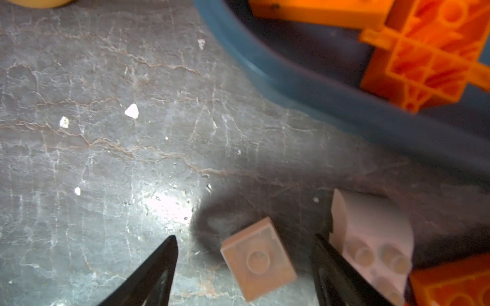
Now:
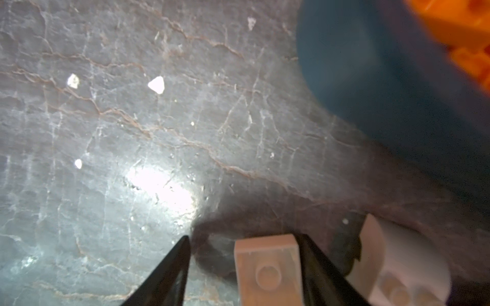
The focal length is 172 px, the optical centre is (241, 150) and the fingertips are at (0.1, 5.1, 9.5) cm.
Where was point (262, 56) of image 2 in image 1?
[215, 69]
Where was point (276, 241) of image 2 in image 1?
[255, 228]
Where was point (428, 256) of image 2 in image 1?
[391, 216]
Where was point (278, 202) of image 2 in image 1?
[252, 193]
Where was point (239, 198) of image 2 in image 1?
[216, 195]
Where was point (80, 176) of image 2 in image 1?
[80, 201]
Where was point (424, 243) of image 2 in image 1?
[388, 207]
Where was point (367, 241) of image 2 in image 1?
[336, 214]
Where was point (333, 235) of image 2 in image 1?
[308, 214]
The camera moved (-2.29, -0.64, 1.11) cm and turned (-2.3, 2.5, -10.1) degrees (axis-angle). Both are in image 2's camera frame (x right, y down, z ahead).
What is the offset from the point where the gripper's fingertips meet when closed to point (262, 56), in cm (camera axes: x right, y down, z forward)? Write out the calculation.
Match in image 1: (215, 69)
Lens distortion: small
Without the rotation = (215, 69) rotated by (2.3, -2.5, 10.1) degrees = (222, 56)
Parallax in x = 222 - 262 = -40 px
Pixels from centre = 222 - 241 = -19 px
Depth = (focal length * move right - pixels from centre * move ahead) / parallax = (172 * (-2.29) - (-19) * 1.11) / (-40) = (-393.88 - (-21.09)) / (-40) = -372.79 / (-40) = 9.3 cm
Right of the camera ~ 1.1 cm
Down from the camera ~ -4.8 cm
Offset = (right, down, depth) - fingertips = (1.1, -4.8, 9.3) - (0.1, 5.1, 9.5) = (1.0, -9.9, -0.2) cm
Would closing now pinch that exact spot? no
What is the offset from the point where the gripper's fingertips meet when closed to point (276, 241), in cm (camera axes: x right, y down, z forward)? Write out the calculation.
Match in image 1: (255, 228)
Lens distortion: small
Without the rotation = (255, 228) rotated by (2.3, -2.5, 10.1) degrees = (234, 220)
Parallax in x = 234 - 276 = -42 px
Pixels from centre = 234 - 241 = -7 px
Depth = (focal length * move right - pixels from centre * move ahead) / parallax = (172 * (-2.29) - (-7) * 1.11) / (-42) = (-393.88 - (-7.77)) / (-42) = -386.11 / (-42) = 9.2 cm
Right of the camera ~ 1.8 cm
Down from the camera ~ 4.5 cm
Offset = (right, down, depth) - fingertips = (1.8, 4.5, 9.2) - (0.1, 5.1, 9.5) = (1.7, -0.6, -0.3) cm
Would closing now pinch that exact spot? yes
